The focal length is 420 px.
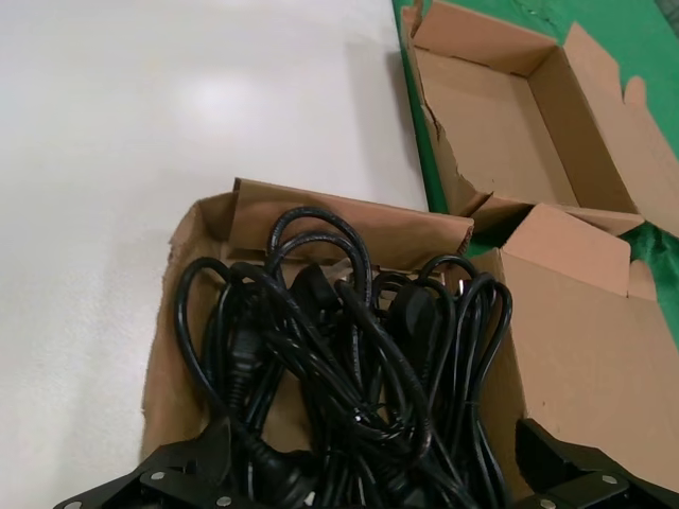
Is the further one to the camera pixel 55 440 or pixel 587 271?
pixel 587 271

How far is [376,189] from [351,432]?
0.706 feet

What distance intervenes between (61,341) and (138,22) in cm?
28.9

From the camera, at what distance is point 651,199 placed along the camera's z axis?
43.0 centimetres

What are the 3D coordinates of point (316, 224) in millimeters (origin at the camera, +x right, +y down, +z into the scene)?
(-16, -21, 272)

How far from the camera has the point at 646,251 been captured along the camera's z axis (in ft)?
1.42

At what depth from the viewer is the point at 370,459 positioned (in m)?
0.22

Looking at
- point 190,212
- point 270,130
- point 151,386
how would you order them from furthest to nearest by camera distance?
point 270,130 → point 190,212 → point 151,386

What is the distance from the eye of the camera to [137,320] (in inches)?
10.17

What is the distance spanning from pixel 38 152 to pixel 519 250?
362mm

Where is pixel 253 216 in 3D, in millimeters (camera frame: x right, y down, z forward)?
(-58, -26, 271)

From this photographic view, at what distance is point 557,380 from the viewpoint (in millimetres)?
294

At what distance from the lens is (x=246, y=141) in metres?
0.34

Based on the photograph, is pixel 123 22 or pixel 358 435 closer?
pixel 358 435

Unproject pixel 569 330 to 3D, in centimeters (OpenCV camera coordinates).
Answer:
(18.0, 5.8, 32.7)

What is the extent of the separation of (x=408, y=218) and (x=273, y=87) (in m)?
0.19

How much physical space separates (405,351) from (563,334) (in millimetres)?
142

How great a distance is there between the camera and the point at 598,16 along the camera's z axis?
2.256ft

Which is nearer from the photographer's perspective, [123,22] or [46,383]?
[46,383]

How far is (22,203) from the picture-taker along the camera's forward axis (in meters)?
0.27

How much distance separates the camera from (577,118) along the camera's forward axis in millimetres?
452

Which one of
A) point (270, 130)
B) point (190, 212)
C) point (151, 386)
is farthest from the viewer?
point (270, 130)

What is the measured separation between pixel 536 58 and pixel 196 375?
512 mm
